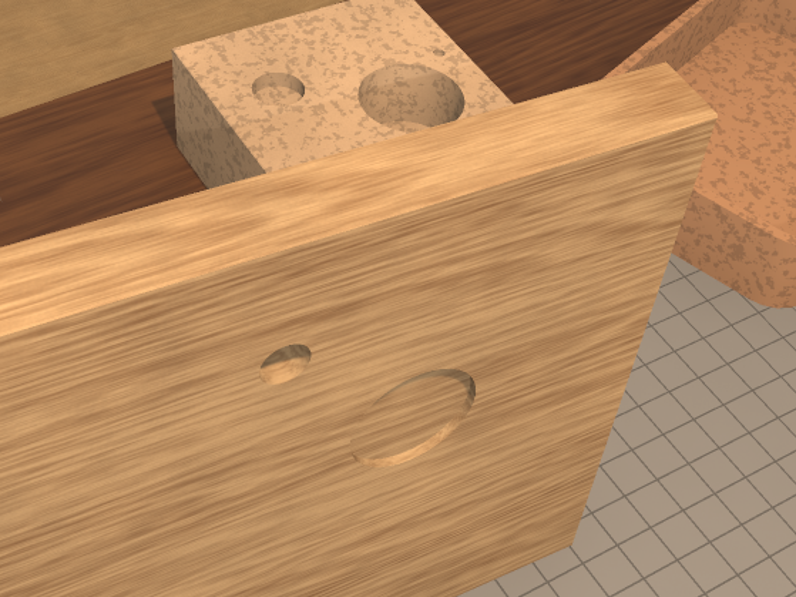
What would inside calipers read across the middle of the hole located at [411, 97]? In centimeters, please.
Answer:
4.5
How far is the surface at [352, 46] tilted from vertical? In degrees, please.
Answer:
90
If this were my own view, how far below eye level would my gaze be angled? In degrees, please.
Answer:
47
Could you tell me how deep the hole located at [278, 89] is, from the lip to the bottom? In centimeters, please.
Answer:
0.7
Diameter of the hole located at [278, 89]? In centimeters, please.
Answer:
2.2
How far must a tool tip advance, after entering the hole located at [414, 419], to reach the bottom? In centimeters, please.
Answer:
0.3
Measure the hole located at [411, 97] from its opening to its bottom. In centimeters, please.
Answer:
3.2
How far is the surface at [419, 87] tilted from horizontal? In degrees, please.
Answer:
90
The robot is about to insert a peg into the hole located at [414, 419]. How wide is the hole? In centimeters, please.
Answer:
3.9
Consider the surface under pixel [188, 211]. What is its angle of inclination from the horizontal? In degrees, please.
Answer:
0
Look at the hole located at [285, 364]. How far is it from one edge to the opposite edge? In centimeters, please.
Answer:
1.4
